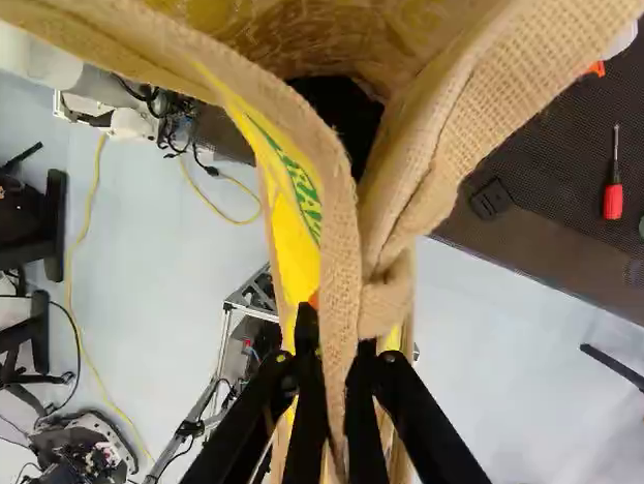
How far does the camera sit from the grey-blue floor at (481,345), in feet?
4.0 feet

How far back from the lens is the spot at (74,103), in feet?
1.9 feet

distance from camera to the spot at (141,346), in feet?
4.6 feet

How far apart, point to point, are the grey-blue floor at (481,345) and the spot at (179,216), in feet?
5.4 feet

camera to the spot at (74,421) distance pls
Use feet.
4.8 feet

